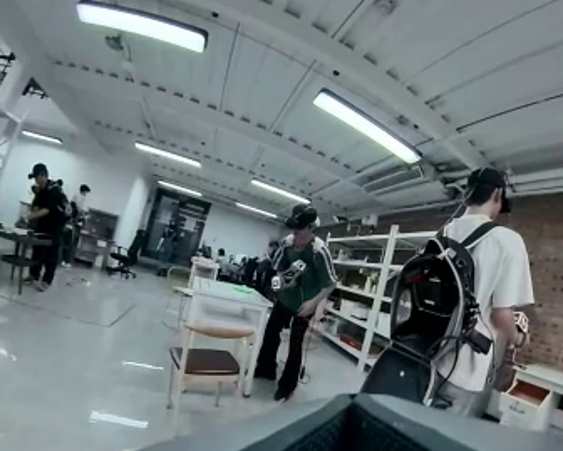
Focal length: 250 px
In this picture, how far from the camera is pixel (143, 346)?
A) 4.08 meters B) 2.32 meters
B)
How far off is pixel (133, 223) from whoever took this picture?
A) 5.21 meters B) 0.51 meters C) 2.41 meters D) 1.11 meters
A)
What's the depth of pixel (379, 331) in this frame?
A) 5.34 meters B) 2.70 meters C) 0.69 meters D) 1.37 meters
B)
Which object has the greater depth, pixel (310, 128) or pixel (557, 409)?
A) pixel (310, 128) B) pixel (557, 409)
A)
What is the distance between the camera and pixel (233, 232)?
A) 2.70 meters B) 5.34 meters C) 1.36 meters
B)
